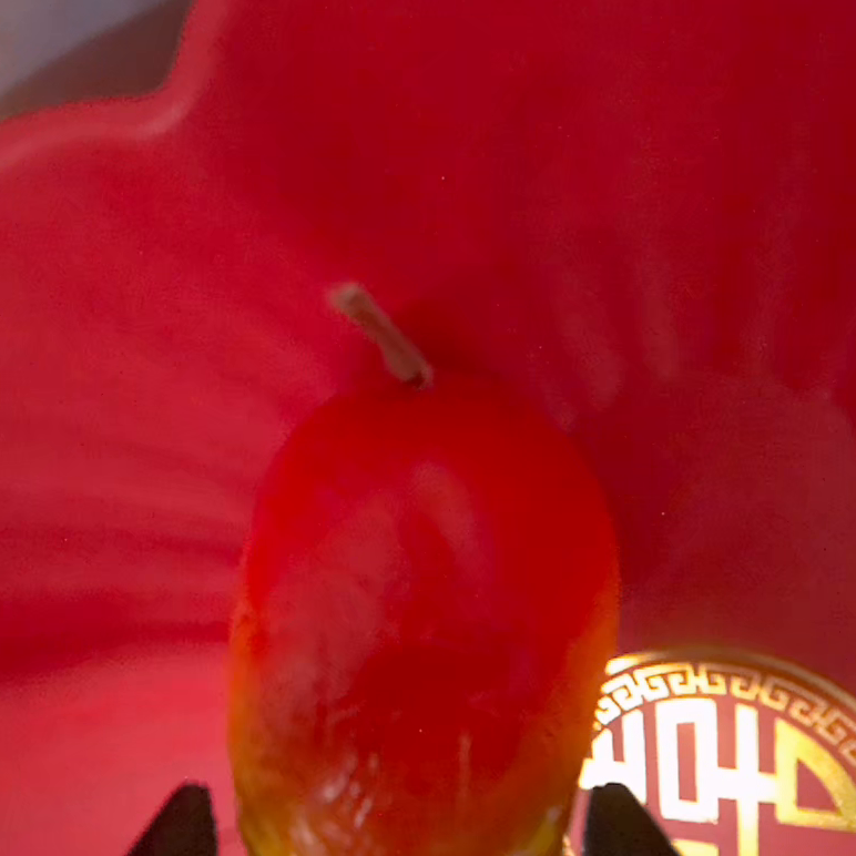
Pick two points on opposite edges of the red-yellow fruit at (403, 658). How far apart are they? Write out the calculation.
Real size ≈ 4.5 cm
Endpoints: (234, 615), (595, 707)
Size in pixels = sqrt((595 - 234)^2 + (707 - 615)^2) = 373 px
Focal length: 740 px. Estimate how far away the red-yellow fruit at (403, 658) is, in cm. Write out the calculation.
Depth = focal length * real size / size in pixels = 740 * 4.5 / 373 = 8.9 cm
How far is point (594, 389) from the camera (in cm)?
10.3
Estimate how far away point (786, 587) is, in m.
0.105
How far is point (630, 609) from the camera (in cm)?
11.2
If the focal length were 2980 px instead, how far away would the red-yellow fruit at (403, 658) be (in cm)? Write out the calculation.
Depth = focal length * real size / size in pixels = 2980 * 4.5 / 373 = 36.0 cm
